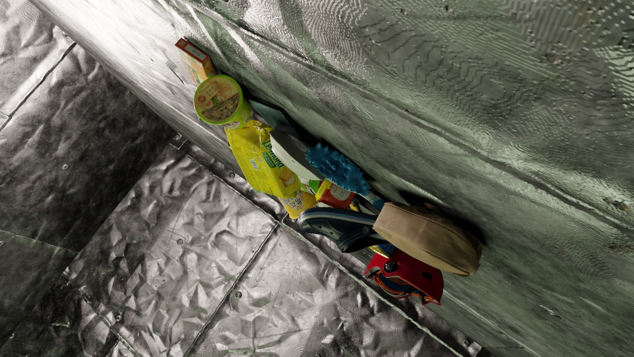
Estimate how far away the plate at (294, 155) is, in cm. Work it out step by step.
Opposite edges: (269, 132), (324, 179)
Physical span parallel to the image plane ≈ 16.3 cm
Apparent span = √((324 − 269)² + (179 − 132)²) = 72 px
Focal length ≈ 450 px
Depth = focal length × physical span ÷ apparent span = 450 × 16.3 ÷ 72 = 101.9 cm
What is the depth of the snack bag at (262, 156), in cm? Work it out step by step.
Opposite edges: (249, 120), (290, 197)
Physical span parallel to the image plane ≈ 22.7 cm
Apparent span = √((290 − 249)² + (197 − 120)²) = 87 px
Depth = focal length × physical span ÷ apparent span = 450 × 22.7 ÷ 87 = 117.4 cm
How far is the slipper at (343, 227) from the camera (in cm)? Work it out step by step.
Opposite edges: (298, 224), (390, 243)
Physical span parallel to the image plane ≈ 21.5 cm
Apparent span = √((390 − 298)² + (243 − 224)²) = 94 px
Depth = focal length × physical span ÷ apparent span = 450 × 21.5 ÷ 94 = 102.9 cm
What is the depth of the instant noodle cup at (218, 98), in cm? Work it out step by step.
Opposite edges: (193, 103), (248, 104)
Physical span parallel to the image plane ≈ 12.4 cm
Apparent span = √((248 − 193)² + (104 − 103)²) = 55 px
Depth = focal length × physical span ÷ apparent span = 450 × 12.4 ÷ 55 = 101.5 cm
